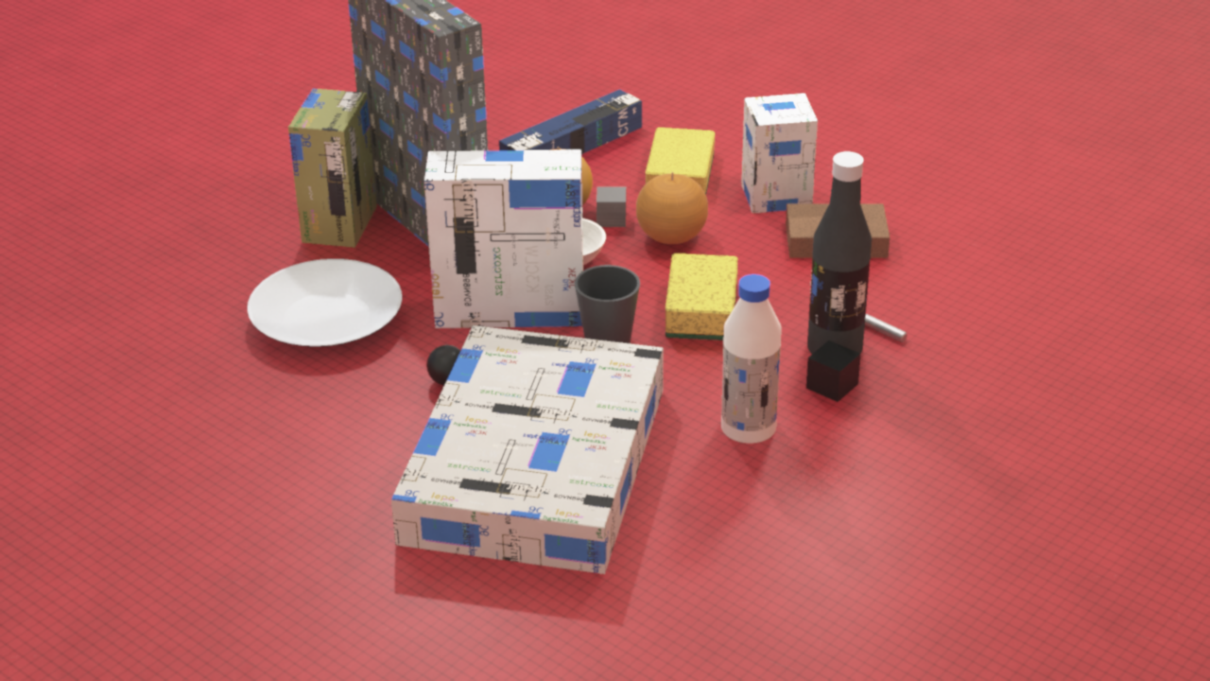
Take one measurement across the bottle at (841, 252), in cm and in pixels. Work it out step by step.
True span ≈ 5.8 cm
Endpoints: (813, 251), (870, 255)
Span in the image = sqrt((870 - 813)^2 + (255 - 251)^2) = 57 px
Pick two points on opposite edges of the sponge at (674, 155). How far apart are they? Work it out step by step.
True span ≈ 7.6 cm
Endpoints: (650, 151), (711, 163)
Span in the image = sqrt((711 - 650)^2 + (163 - 151)^2) = 62 px
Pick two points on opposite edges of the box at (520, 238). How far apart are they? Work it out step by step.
True span ≈ 16.1 cm
Endpoints: (429, 240), (581, 237)
Span in the image = sqrt((581 - 429)^2 + (240 - 237)^2) = 152 px
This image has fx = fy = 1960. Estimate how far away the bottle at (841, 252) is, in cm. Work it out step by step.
Depth = focal length * true span / span in the image = 1960 * 5.8 / 57 = 199.4 cm
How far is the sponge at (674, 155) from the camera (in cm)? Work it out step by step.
Depth = focal length * true span / span in the image = 1960 * 7.6 / 62 = 240.3 cm
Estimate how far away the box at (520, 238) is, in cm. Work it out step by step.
Depth = focal length * true span / span in the image = 1960 * 16.1 / 152 = 207.6 cm
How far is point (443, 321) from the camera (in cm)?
213.9
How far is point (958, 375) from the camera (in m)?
2.064
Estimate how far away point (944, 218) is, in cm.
231.7
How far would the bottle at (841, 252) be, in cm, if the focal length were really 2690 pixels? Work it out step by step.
Depth = focal length * true span / span in the image = 2690 * 5.8 / 57 = 273.7 cm
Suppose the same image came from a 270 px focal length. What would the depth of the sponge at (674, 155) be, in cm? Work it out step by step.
Depth = focal length * true span / span in the image = 270 * 7.6 / 62 = 33.1 cm
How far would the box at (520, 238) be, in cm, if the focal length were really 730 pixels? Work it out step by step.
Depth = focal length * true span / span in the image = 730 * 16.1 / 152 = 77.3 cm
